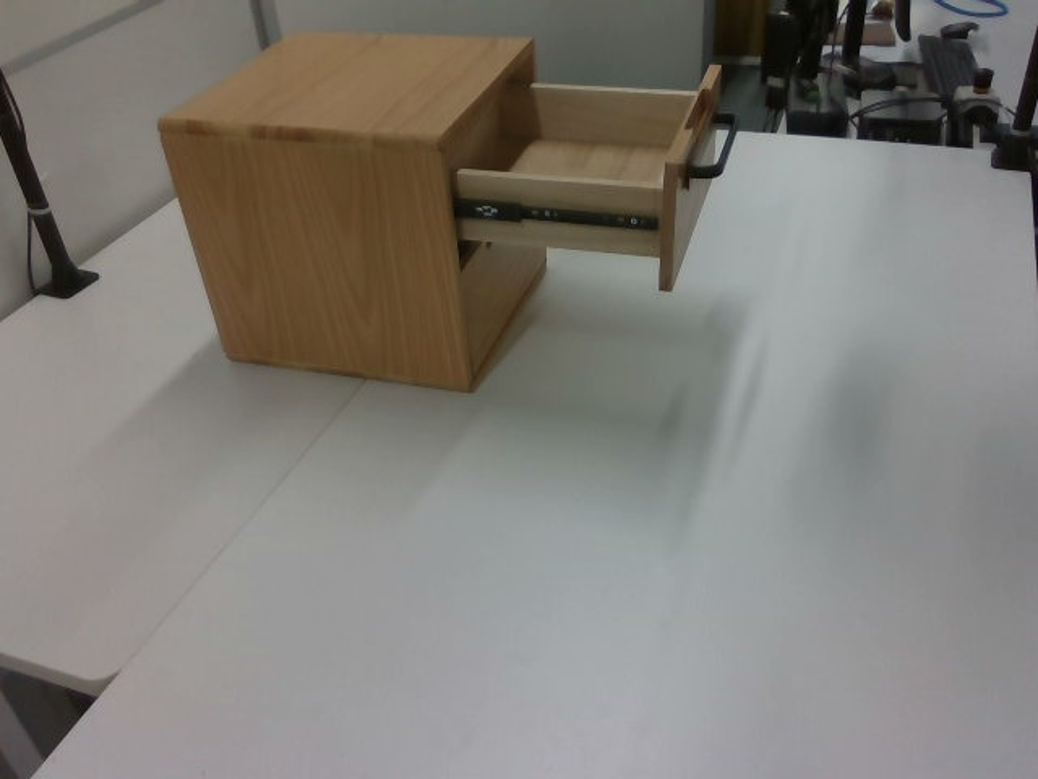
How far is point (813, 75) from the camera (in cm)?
111.4
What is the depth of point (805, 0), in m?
0.998
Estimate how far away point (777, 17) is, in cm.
98.9
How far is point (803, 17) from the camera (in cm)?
100.7
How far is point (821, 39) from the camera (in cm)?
108.2
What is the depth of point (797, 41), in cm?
103.2
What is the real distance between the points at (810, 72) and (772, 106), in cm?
9.3
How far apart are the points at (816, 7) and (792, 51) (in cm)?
5.6
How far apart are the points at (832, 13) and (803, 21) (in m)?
0.092
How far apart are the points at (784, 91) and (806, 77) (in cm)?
9.5
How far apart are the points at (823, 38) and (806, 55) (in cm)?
2.9
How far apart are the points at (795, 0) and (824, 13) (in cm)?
5.4
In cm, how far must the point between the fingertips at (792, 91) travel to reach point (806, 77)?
4.3
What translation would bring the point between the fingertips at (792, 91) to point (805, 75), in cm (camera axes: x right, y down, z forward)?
2.2, -2.6, 2.6
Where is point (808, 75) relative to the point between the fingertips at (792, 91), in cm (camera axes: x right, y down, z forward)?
2.5, -2.6, 2.4
